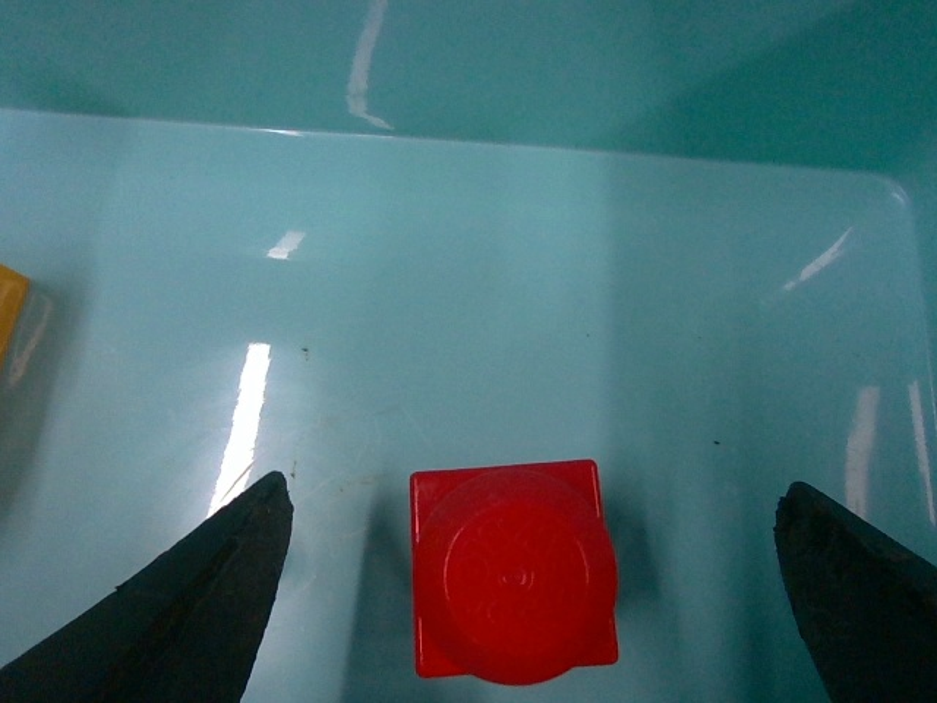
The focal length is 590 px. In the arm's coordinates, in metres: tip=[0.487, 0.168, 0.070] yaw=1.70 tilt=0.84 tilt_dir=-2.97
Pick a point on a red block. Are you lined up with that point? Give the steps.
Red block: pixel (511, 573)
Spot straight below the gripper: (531, 499)
Error right in the picture: about -0.004 m
Error up in the picture: about -0.012 m
Picture right, in the arm's axes = (cos(yaw), sin(yaw)) = (cos(1.70), sin(1.70)) = (-0.129, 0.992)
Picture up, in the arm's axes = (-sin(yaw), cos(yaw)) = (-0.992, -0.129)
Move = error right * picture right + error up * picture up = -0.004 * (-0.129, 0.992) + (-0.012) * (-0.992, -0.129) = (0.012, -0.002) m
Target = tip + move = (0.487, 0.168) + (0.012, -0.002) = (0.499, 0.166) m
Distance to move = sqrt(0.012^2 + (-0.002)^2) = 0.012 m
Lined up (within 0.02 m)? 0.012 < 0.02, so yes
